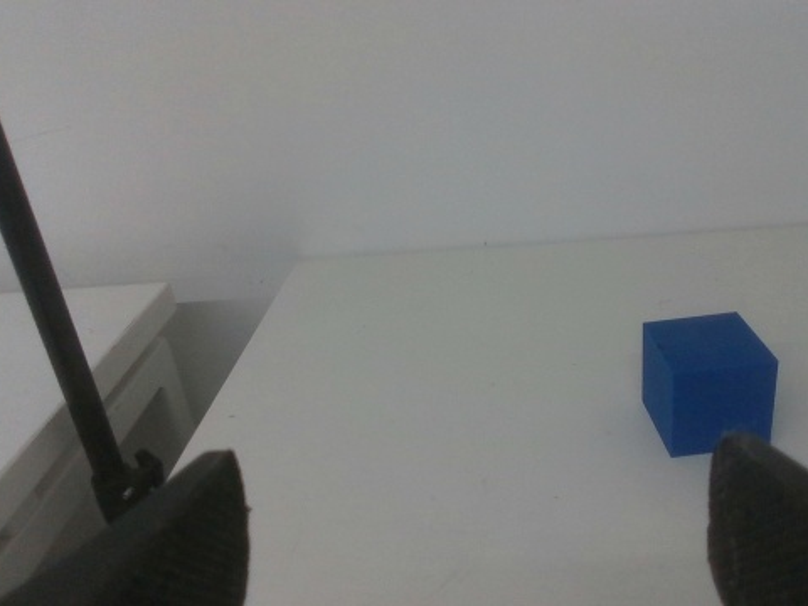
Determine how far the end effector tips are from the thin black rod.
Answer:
39.5 centimeters in a straight line.
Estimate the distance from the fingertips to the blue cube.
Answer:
27.3 centimeters from the fingertips.
